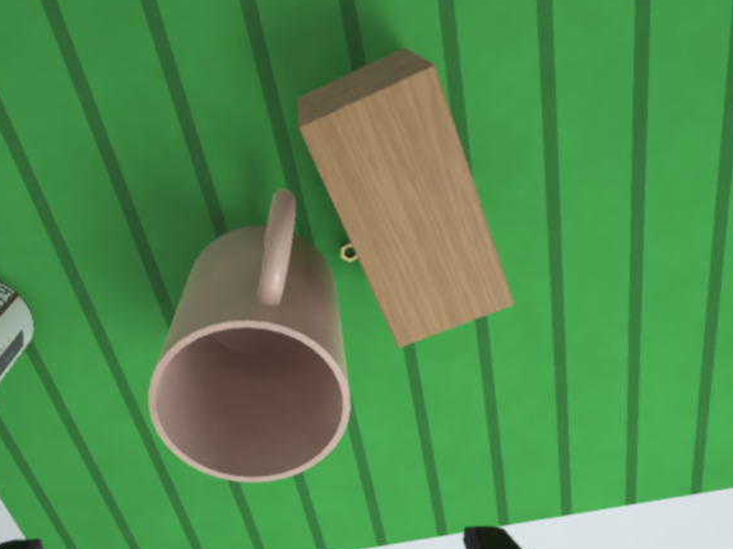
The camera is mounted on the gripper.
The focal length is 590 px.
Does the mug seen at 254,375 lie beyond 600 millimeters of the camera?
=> no
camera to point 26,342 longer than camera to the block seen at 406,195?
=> yes
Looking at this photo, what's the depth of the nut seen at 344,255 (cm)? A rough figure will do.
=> 32
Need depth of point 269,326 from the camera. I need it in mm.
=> 223
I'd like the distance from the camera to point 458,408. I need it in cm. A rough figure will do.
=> 38
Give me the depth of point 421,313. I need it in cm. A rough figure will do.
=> 27
